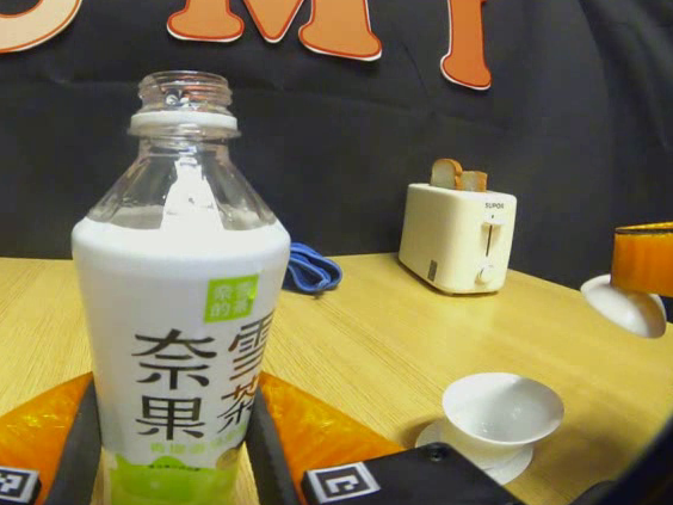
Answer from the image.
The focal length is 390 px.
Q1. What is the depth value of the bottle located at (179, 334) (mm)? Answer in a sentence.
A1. In this image, the depth of the bottle located at (179, 334) is roughly 81 millimetres.

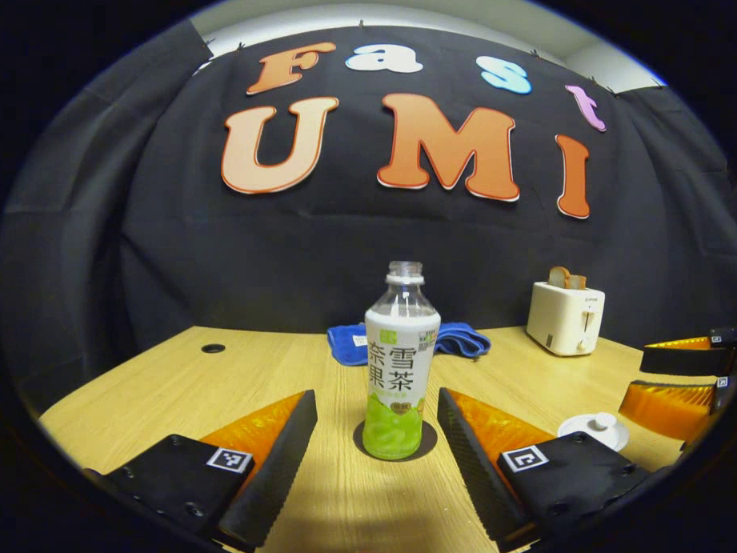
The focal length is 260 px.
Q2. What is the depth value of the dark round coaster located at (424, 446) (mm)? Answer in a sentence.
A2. In this image, the depth of the dark round coaster located at (424, 446) is roughly 192 millimetres.

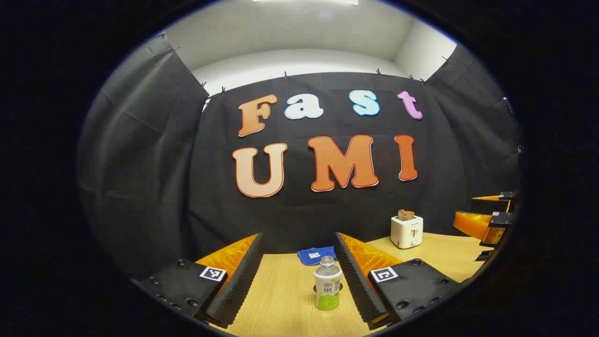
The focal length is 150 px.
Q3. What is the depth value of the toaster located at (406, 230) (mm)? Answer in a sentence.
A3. In this image, the depth of the toaster located at (406, 230) is roughly 482 millimetres.

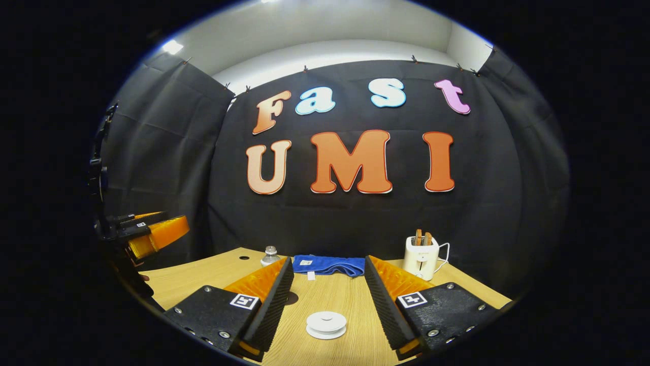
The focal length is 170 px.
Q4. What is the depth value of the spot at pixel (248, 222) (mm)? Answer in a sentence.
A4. In this image, the depth of the spot at pixel (248, 222) is roughly 840 millimetres.

